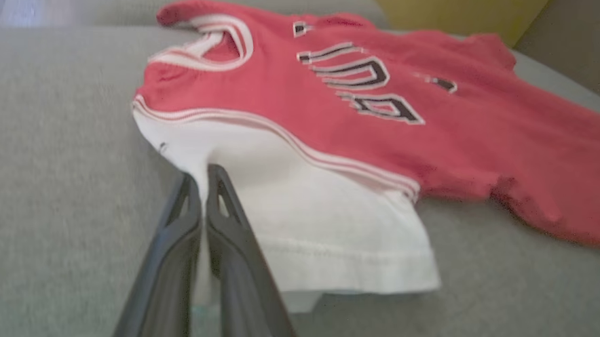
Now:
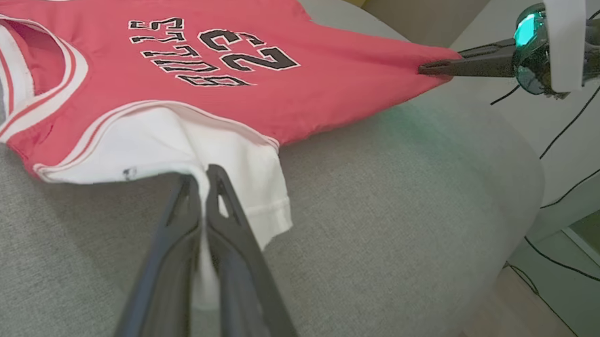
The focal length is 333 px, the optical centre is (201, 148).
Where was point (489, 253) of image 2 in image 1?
out of view
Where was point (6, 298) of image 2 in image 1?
out of view
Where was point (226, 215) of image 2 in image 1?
on the gripper
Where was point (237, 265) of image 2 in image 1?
on the gripper
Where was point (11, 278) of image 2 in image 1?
out of view
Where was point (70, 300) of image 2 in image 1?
out of view
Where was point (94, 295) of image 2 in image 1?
out of view
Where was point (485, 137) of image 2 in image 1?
out of view
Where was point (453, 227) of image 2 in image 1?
out of view
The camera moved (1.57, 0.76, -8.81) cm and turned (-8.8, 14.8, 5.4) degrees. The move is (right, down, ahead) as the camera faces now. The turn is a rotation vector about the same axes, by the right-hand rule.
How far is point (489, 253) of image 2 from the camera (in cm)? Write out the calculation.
Match in image 1: out of view, so can't triangulate
Depth ≈ 31.0 cm
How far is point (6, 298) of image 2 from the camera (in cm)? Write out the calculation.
Match in image 1: out of view, so can't triangulate
Depth ≈ 16.6 cm
